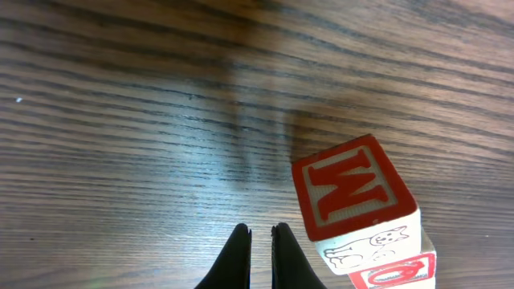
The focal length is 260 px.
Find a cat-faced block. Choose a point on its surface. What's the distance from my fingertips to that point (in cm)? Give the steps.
Where the fingertips would meet: pixel (255, 237), depth ≈ 9.5 cm
Cat-faced block: pixel (357, 203), depth ≈ 7.2 cm
Ahead = object depth - fingertip depth = 7.2 - 9.5 = -2.3 cm
Right of the fingertips ≈ 2.9 cm
Down from the fingertips ≈ -1.8 cm
Distance = √(ahead² + right² + down²) = √((-2.3)² + 2.9² + (-1.8)²) = 4.1 cm
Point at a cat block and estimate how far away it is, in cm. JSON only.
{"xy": [409, 273], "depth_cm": 9.4}
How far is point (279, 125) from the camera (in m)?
0.081
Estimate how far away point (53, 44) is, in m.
0.059
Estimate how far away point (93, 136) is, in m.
0.078
